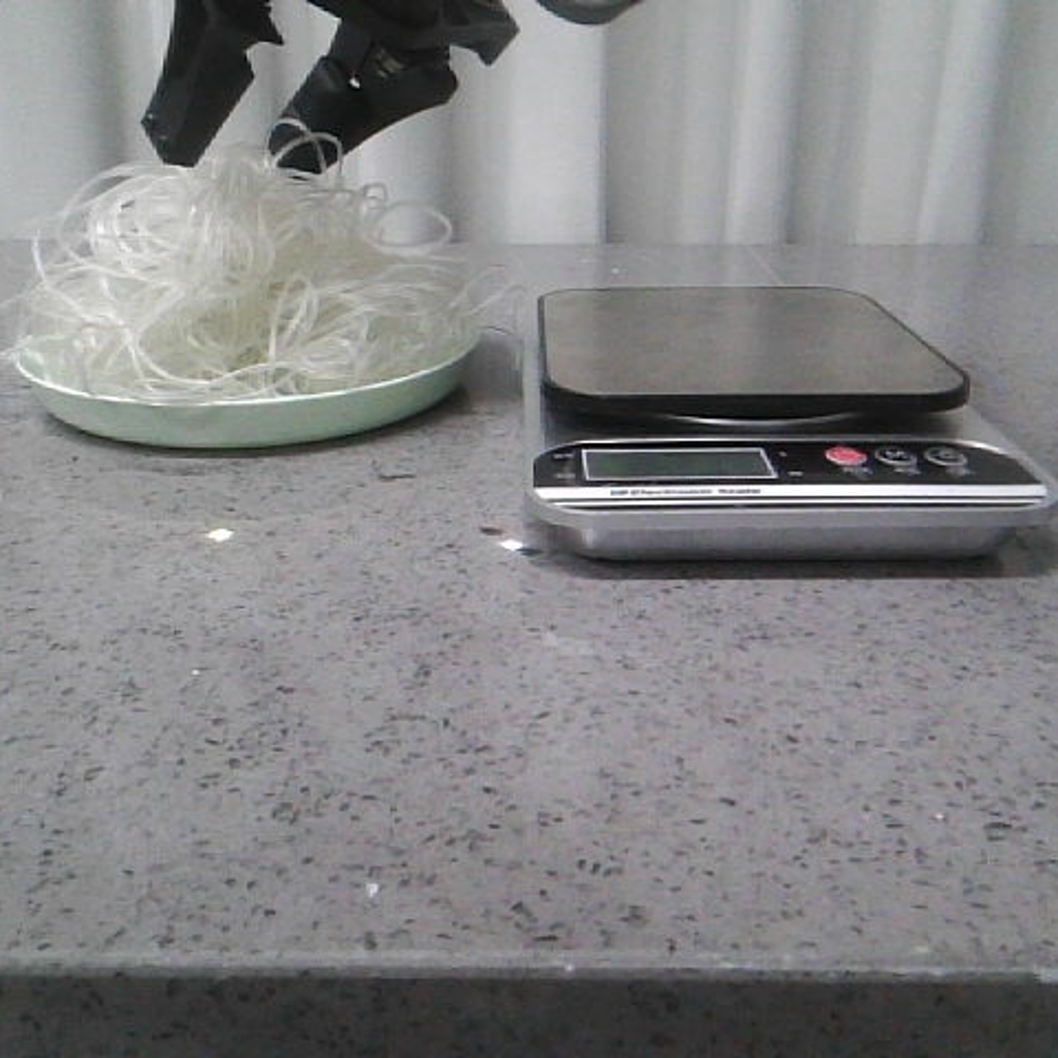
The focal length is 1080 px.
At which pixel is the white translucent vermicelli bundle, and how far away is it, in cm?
(223, 274), 77.3 cm
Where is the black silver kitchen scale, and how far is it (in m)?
(807, 424), 0.342 m
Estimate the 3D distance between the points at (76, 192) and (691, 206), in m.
0.445
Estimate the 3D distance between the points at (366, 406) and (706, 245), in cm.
50.0
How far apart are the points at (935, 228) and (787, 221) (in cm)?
10.4
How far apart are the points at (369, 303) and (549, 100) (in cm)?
40.9
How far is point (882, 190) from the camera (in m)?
0.808
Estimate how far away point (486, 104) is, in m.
0.798
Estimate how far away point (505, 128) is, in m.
0.767
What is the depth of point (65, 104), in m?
0.746
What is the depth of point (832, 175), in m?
0.800
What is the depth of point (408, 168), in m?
0.750
